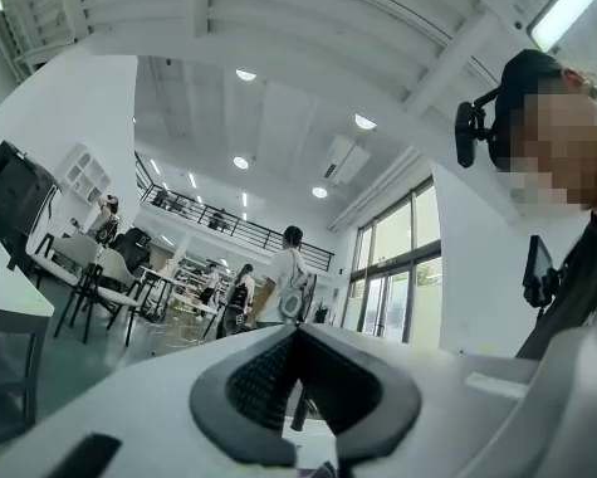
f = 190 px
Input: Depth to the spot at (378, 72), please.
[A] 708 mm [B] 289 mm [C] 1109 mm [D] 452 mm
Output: [C] 1109 mm
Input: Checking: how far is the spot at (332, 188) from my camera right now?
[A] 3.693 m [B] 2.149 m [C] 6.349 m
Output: [C] 6.349 m
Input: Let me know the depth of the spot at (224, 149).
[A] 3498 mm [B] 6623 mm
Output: [B] 6623 mm
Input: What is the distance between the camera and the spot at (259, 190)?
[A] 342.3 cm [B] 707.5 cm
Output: [B] 707.5 cm
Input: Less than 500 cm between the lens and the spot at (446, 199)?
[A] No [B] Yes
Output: [B] Yes
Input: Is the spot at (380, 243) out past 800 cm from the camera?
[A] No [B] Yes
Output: [A] No
